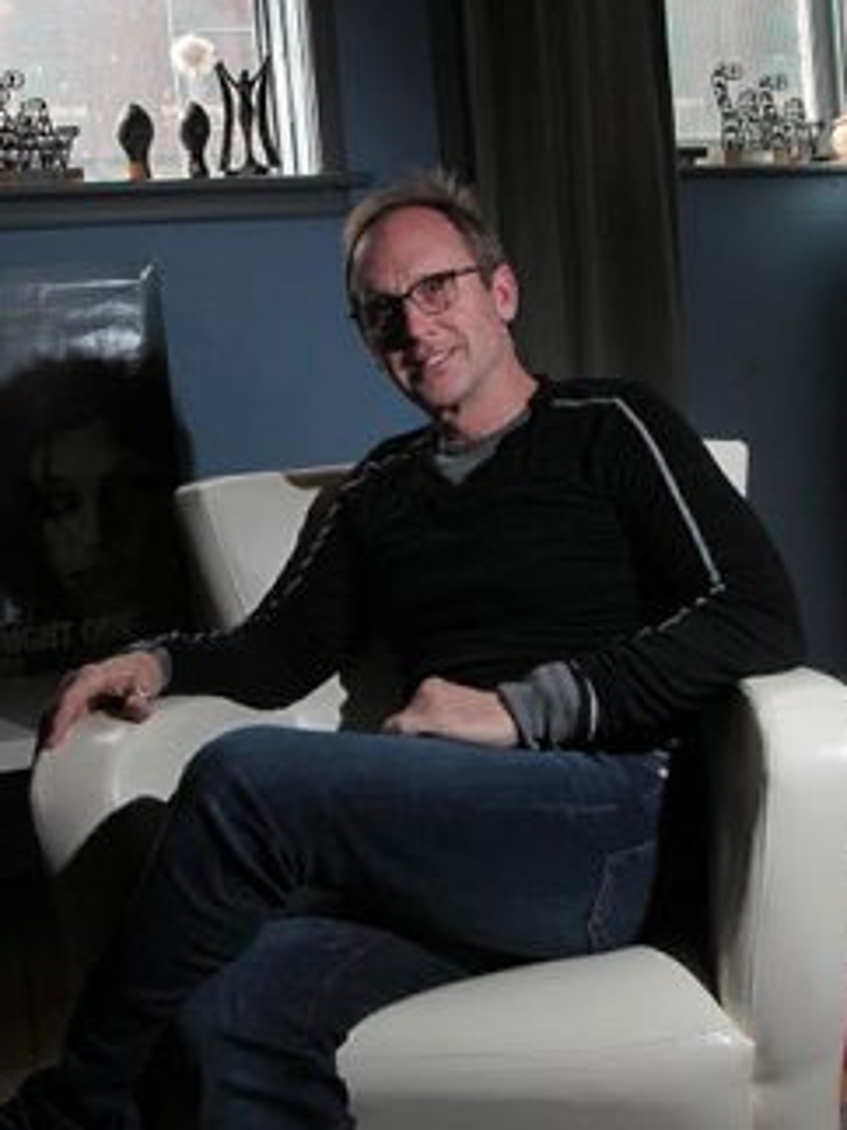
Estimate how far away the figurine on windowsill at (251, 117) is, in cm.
298.6
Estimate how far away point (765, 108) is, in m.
3.381
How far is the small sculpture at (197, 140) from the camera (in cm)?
288.5
